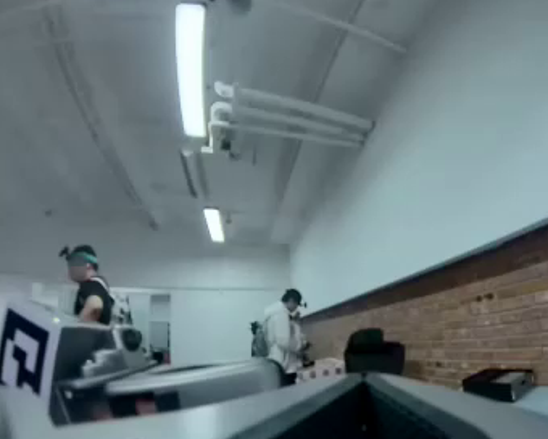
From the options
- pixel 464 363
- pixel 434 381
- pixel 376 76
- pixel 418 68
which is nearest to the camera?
pixel 464 363

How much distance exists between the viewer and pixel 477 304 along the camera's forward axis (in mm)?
826

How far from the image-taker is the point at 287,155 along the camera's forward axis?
10.010 ft

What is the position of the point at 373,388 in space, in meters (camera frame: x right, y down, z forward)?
(0.039, 0.076, 0.086)

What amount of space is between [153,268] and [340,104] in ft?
14.757

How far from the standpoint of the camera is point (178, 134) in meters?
3.020

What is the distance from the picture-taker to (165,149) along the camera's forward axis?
325.0 centimetres

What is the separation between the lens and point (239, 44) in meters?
1.953

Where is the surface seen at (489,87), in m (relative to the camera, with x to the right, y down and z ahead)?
(0.910, -0.672, 0.766)

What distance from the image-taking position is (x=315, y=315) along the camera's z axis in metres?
3.596

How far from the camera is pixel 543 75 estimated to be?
488mm

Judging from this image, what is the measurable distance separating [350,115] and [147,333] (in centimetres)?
490.8

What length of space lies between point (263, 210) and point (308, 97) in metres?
2.349

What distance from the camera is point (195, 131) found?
2246mm

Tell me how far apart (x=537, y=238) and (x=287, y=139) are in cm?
260.1

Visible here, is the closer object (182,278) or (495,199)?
(495,199)

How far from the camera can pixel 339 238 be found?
2452 mm

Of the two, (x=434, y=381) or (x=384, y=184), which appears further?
(x=384, y=184)

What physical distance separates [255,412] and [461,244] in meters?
1.165

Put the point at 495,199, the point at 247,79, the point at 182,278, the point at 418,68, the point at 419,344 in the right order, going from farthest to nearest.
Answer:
the point at 182,278
the point at 247,79
the point at 418,68
the point at 419,344
the point at 495,199

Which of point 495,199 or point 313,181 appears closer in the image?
point 495,199

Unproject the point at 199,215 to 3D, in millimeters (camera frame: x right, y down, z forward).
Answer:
(-1380, -85, 4713)

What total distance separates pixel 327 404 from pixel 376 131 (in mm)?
2122
